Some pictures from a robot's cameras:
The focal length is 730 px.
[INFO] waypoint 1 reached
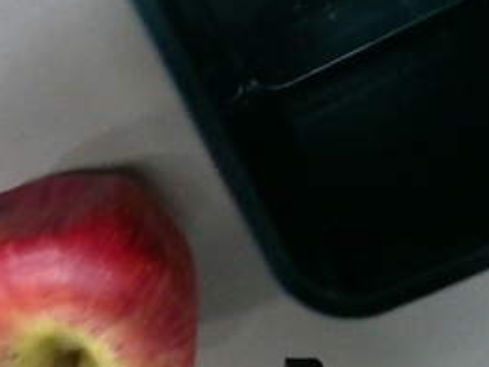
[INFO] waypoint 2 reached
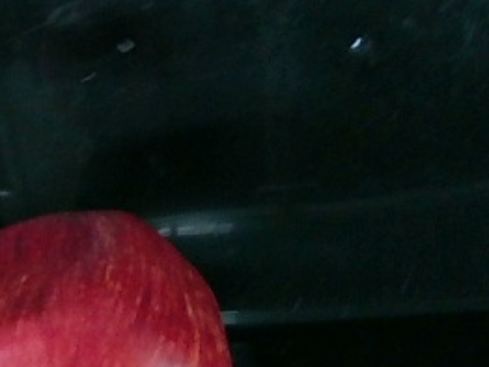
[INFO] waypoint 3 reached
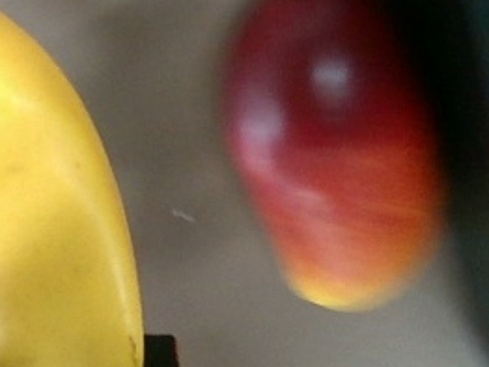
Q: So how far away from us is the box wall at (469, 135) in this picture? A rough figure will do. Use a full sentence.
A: The range from the camera to the box wall at (469, 135) is 23 centimeters.
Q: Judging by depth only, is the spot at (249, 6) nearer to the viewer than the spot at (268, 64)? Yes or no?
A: No
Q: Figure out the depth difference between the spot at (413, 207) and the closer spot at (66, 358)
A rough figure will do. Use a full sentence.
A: In this image, the spot at (413, 207) is behind the spot at (66, 358) by roughly 10 centimeters.
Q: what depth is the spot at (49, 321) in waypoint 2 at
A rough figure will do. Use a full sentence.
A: The camera sees the spot at (49, 321) in waypoint 2 at a depth of 12 centimeters.
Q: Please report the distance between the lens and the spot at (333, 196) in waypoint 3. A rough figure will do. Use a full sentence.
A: The camera sees the spot at (333, 196) in waypoint 3 at a depth of 23 centimeters.
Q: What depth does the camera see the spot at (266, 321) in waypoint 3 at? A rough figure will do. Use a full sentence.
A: The camera sees the spot at (266, 321) in waypoint 3 at a depth of 32 centimeters.
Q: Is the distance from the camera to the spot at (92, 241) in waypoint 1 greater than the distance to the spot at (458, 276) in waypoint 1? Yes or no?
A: Yes
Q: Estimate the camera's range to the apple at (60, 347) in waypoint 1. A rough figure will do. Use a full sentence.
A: In camera coordinates, the apple at (60, 347) in waypoint 1 has a depth of 16 centimeters.
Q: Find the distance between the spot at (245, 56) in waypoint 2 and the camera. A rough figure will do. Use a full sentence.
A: From the lens, the spot at (245, 56) in waypoint 2 is about 26 centimeters away.
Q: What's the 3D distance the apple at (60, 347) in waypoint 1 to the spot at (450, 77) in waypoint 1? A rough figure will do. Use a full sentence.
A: The distance from the apple at (60, 347) in waypoint 1 to the spot at (450, 77) in waypoint 1 is 11 centimeters.
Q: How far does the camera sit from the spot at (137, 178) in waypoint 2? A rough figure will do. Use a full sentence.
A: The range from the camera to the spot at (137, 178) in waypoint 2 is 27 centimeters.
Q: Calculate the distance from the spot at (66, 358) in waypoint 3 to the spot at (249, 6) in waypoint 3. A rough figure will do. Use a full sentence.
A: The Euclidean distance from the spot at (66, 358) in waypoint 3 to the spot at (249, 6) in waypoint 3 measures 15 centimeters.
